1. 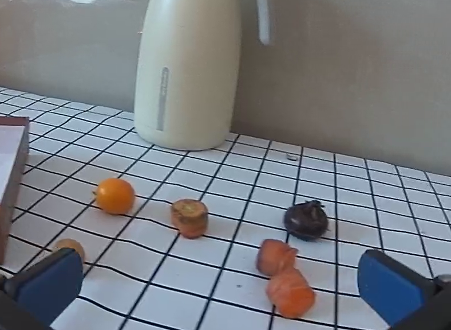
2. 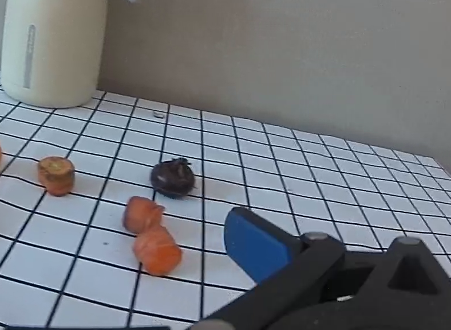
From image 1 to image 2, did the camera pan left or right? Right
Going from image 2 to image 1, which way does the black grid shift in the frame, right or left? Right
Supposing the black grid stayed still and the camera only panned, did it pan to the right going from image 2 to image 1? No
